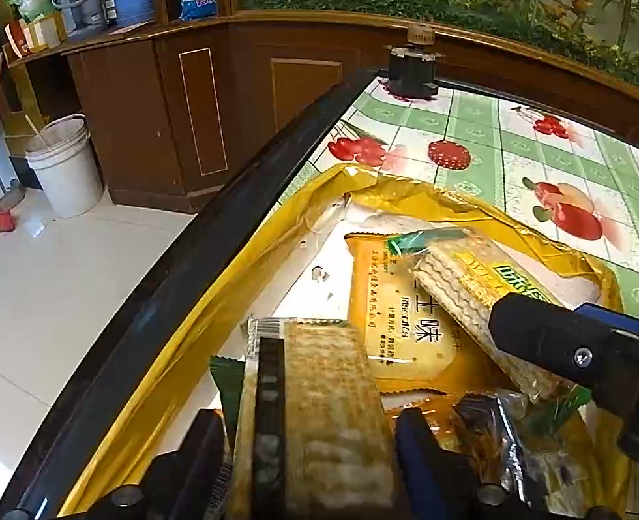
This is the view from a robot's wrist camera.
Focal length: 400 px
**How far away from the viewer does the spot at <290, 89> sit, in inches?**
Somewhere near 47.6 inches.

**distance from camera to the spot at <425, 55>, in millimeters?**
It's 426 millimeters away.

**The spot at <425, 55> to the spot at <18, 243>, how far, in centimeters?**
The distance is about 178.7 centimeters.

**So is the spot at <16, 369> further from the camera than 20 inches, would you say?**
yes

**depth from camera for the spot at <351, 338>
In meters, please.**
Somewhere near 0.155 meters.

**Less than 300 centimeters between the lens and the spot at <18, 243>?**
yes

